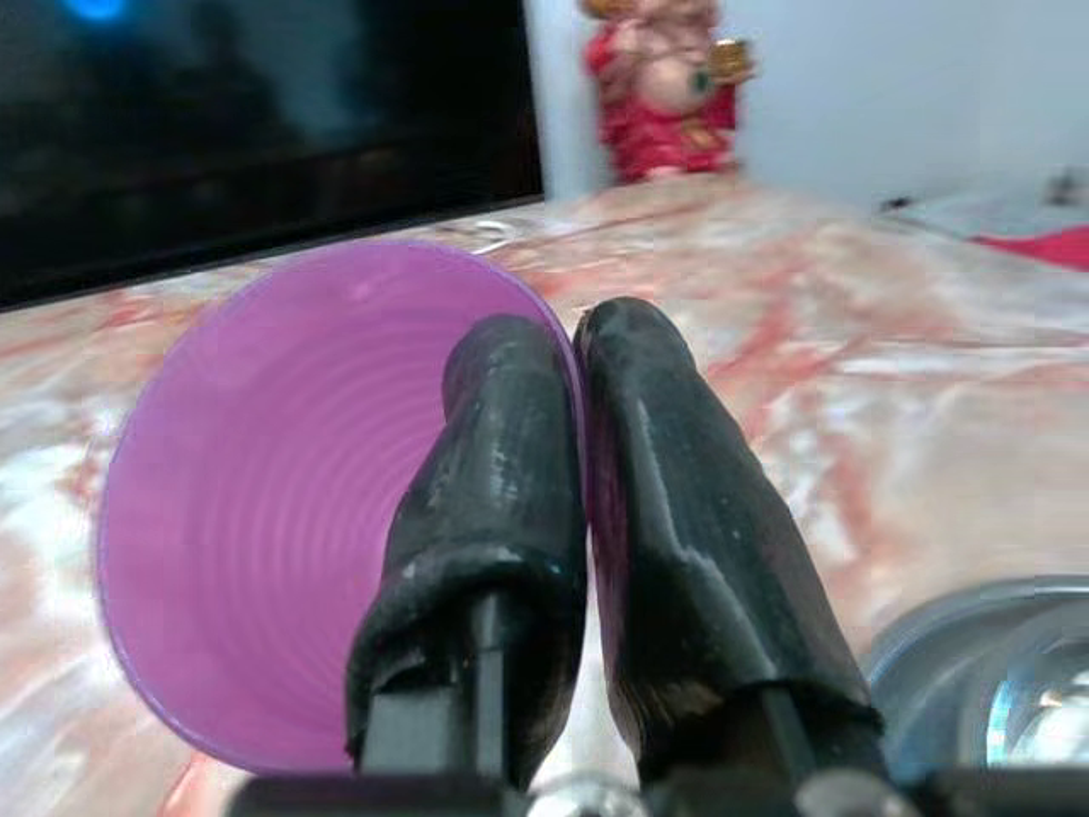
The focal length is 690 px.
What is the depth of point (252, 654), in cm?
10.2
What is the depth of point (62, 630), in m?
0.28
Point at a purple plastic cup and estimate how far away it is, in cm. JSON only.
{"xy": [278, 438], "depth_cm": 12.2}
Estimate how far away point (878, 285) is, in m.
0.52
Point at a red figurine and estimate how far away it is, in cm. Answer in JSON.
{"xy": [667, 80], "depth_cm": 107.9}
